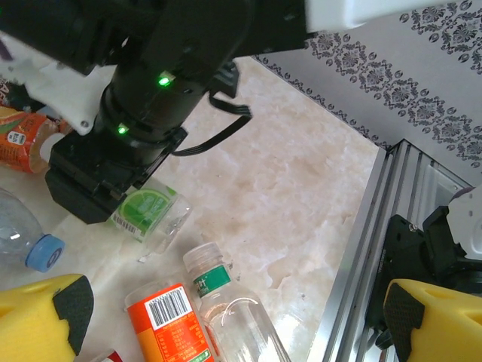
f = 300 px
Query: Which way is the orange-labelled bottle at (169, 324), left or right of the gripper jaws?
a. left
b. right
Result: a
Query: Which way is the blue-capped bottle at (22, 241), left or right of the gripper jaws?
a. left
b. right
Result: a
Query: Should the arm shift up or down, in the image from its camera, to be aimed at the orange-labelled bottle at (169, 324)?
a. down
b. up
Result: a
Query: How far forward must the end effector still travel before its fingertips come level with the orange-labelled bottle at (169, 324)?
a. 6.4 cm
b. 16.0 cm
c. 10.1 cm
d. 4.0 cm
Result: c
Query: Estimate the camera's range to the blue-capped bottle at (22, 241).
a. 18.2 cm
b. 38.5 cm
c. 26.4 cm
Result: c
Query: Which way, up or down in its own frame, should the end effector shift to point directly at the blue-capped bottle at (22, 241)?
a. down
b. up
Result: a
